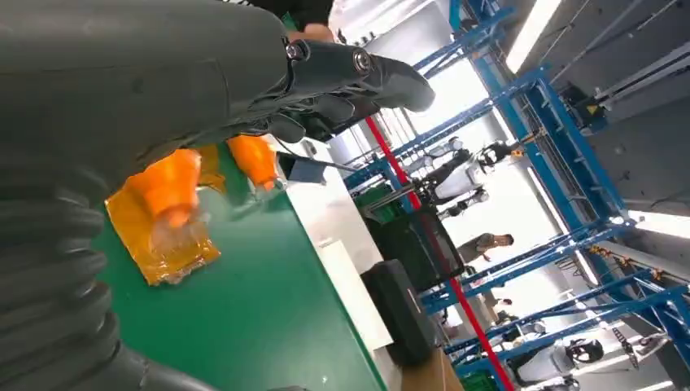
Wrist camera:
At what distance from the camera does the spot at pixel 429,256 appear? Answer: 2.073 m
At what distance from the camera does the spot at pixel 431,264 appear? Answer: 2.066 m
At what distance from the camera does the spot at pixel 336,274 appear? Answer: 0.807 m
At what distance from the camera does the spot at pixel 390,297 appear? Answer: 0.926 m
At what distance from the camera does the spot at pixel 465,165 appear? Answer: 2.964 m
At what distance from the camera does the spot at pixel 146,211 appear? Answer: 0.403 m
